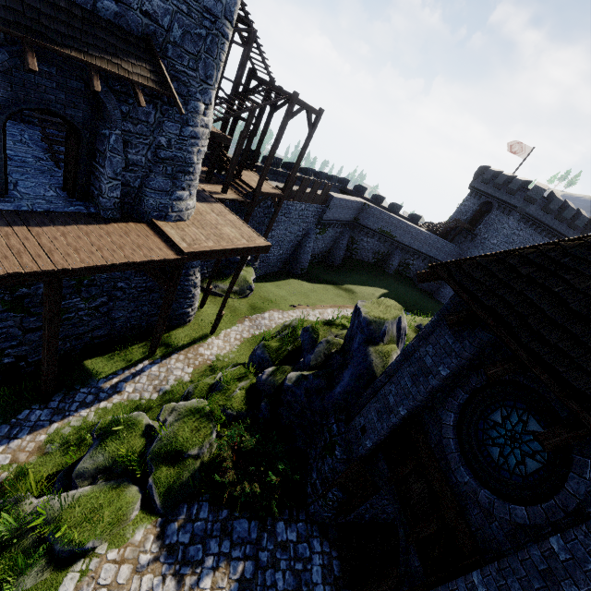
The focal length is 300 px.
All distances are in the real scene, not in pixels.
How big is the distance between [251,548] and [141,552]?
2.59 meters

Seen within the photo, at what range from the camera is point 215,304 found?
64.5 feet

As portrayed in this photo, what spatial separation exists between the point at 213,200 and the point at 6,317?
10.2m

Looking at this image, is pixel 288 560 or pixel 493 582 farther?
pixel 288 560

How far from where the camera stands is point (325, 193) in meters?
28.7

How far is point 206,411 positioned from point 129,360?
5.81 m

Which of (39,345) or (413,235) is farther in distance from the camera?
(413,235)

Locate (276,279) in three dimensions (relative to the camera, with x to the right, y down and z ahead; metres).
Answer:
(-1.87, -1.60, 29.19)

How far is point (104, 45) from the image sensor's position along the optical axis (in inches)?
303

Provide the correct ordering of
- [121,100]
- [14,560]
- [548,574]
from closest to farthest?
[548,574] → [14,560] → [121,100]

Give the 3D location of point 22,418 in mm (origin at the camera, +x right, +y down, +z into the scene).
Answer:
(-9112, 4116, 9867)

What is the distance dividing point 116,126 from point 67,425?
10.2 m

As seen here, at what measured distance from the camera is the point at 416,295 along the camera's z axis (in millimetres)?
37750

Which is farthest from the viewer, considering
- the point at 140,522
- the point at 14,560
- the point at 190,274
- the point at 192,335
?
the point at 192,335

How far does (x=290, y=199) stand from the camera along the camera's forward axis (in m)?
25.0

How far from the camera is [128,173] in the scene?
415 inches

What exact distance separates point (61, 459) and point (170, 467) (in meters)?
4.24

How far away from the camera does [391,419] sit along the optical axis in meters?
7.39

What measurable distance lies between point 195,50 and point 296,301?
17.9 m

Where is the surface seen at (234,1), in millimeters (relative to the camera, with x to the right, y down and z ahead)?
(-1981, -9487, 9531)

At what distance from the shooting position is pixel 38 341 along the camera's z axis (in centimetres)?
1088

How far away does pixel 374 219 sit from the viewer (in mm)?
37250

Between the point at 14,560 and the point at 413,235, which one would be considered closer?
the point at 14,560
